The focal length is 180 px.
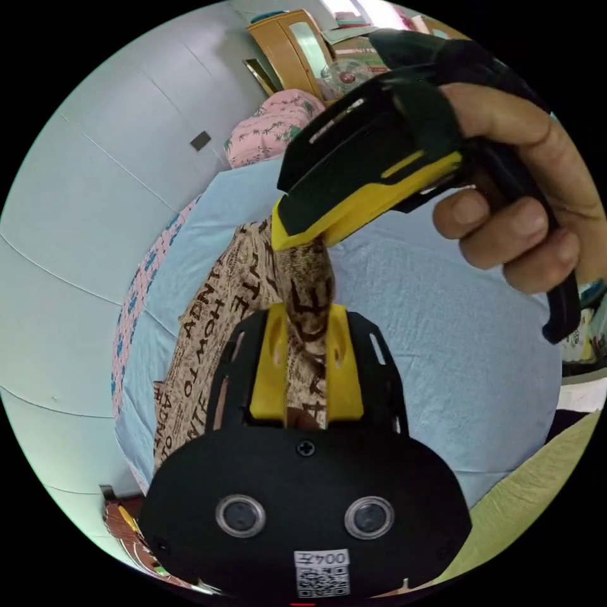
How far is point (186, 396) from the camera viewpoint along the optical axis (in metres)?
0.32

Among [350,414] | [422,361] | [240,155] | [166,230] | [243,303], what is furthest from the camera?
[240,155]

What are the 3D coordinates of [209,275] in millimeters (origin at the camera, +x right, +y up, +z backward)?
(-226, 81, -384)

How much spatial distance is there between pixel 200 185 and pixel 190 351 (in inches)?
51.83

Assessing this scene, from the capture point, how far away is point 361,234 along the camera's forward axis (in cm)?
31.0

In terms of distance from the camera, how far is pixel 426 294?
0.24 m

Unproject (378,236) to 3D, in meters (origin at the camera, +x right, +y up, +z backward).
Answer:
(0.133, 0.133, -0.298)

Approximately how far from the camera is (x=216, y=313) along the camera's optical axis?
13.41 inches

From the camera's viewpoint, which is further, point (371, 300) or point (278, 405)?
point (371, 300)

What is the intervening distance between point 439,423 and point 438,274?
23.0 centimetres

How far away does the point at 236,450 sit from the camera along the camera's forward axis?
44mm

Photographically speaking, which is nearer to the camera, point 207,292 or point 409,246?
point 409,246

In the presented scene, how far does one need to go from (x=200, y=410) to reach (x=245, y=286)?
0.872 feet

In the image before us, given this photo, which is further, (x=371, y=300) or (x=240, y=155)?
(x=240, y=155)

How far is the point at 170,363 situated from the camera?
0.39 m

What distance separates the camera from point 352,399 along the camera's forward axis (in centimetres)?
6.6

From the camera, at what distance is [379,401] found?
0.07 m

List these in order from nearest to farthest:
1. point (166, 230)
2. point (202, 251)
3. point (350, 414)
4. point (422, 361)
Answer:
point (350, 414) → point (422, 361) → point (202, 251) → point (166, 230)

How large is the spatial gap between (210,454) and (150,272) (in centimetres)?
91.0

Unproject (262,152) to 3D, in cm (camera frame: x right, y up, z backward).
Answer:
(-30.2, 108.5, -93.8)

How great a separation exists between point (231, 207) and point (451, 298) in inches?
24.33

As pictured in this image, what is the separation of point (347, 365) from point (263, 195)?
0.54 m

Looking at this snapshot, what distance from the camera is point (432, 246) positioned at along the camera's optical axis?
10.19 inches
